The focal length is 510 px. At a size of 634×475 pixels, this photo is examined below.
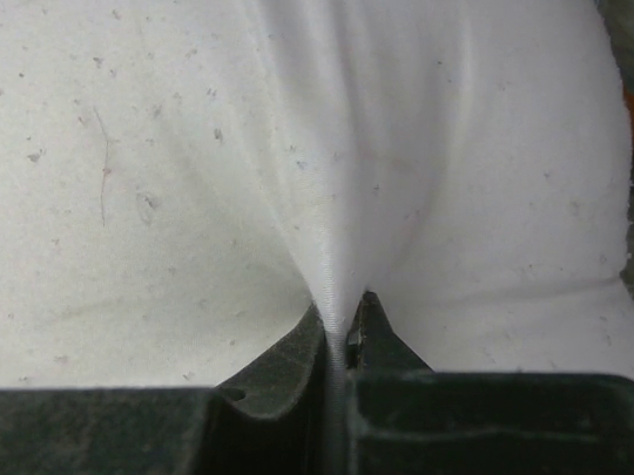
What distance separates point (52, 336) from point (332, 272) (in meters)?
0.098

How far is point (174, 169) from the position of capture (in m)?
0.155

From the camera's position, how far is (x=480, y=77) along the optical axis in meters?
0.149

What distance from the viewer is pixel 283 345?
10.0cm

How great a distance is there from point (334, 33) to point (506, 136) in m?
0.059

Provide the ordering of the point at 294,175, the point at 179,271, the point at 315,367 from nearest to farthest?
the point at 315,367
the point at 294,175
the point at 179,271

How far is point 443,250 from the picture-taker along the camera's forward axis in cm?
14.5

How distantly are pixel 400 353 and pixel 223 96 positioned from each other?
93 millimetres

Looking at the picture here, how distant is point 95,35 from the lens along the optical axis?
16.9cm

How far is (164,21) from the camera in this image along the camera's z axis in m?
0.160

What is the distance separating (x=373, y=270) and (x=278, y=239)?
2.8 cm

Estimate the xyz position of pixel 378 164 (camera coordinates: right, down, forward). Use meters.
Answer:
(0.017, -0.020, 0.140)

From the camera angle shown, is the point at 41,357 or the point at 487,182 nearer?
the point at 487,182

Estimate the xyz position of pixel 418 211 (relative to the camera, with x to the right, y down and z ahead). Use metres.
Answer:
(0.029, -0.007, 0.145)

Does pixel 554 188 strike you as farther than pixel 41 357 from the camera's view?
No

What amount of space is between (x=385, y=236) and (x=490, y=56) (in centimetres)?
6.5

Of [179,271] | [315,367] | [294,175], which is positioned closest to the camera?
[315,367]

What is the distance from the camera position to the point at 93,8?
0.562 ft

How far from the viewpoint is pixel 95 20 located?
170 mm

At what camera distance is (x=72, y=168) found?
16.5 centimetres

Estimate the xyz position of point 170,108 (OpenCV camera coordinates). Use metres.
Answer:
(-0.043, -0.038, 0.156)

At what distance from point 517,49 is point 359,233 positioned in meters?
0.078
